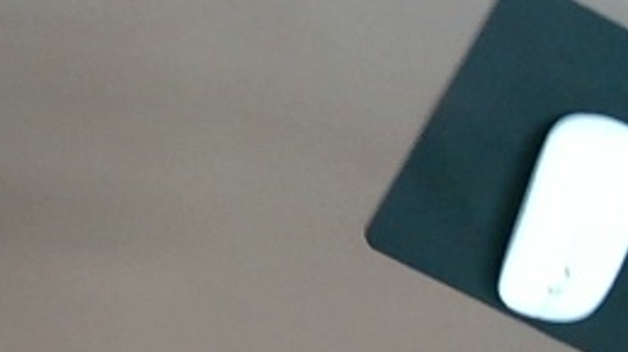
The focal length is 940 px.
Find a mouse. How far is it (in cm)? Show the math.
Location: (578, 217)
Opposite edges: (545, 318), (612, 118)
Size in pixels = √((612 - 545)² + (318 - 118)²) = 211 px
Real size ≈ 11.1 cm
Distance = focal length × real size / size in pixels = 940 × 11.1 / 211 = 49.5 cm
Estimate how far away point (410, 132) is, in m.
0.498
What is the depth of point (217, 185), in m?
0.511
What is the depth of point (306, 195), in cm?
51.0
